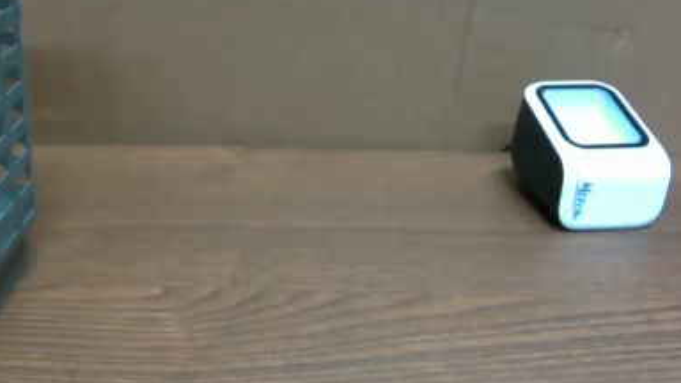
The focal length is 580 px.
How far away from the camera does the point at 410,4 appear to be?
57.5 centimetres

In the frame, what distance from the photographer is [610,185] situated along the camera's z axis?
0.487 m

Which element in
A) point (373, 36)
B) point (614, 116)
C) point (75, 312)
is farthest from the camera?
point (373, 36)

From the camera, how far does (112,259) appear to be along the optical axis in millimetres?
413

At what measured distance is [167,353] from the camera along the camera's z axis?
13.11 inches

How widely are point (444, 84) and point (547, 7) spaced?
113 millimetres

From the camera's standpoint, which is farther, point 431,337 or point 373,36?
point 373,36

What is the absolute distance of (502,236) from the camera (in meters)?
0.489

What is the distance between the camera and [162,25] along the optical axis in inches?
22.17

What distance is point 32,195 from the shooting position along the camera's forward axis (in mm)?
378

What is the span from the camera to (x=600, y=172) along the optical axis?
1.583 feet

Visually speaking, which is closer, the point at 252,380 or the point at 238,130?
the point at 252,380

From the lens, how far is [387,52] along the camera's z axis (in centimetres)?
59.3

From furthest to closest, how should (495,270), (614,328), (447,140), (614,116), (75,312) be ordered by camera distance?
(447,140) > (614,116) > (495,270) > (614,328) > (75,312)

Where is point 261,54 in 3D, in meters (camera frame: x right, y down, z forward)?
(-0.081, -0.137, 0.583)

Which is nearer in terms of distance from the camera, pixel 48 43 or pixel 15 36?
pixel 15 36

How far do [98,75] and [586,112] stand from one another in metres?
0.462

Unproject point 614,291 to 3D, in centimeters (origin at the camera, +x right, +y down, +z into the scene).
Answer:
(18.9, 7.1, 43.2)

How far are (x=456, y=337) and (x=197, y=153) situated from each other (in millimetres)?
343

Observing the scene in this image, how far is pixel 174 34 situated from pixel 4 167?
0.901 feet

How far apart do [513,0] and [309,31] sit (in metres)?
0.192

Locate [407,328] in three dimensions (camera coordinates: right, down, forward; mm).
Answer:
(41, 88, 375)

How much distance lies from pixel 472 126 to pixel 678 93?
200mm
